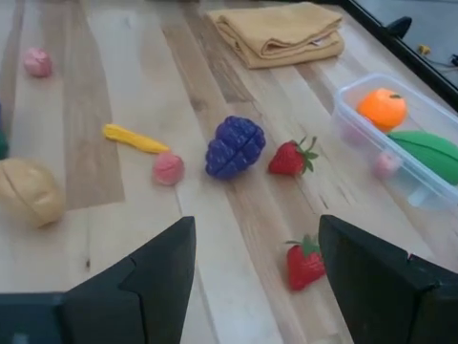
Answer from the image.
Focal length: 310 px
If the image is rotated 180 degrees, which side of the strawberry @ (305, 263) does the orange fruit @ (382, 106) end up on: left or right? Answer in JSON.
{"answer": "left"}
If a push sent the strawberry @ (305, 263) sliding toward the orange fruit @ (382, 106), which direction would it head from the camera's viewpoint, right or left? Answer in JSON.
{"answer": "right"}
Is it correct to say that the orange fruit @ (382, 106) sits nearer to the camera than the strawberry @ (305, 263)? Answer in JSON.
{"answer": "no"}
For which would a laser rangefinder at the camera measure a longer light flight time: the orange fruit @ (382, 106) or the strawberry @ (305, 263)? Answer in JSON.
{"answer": "the orange fruit"}
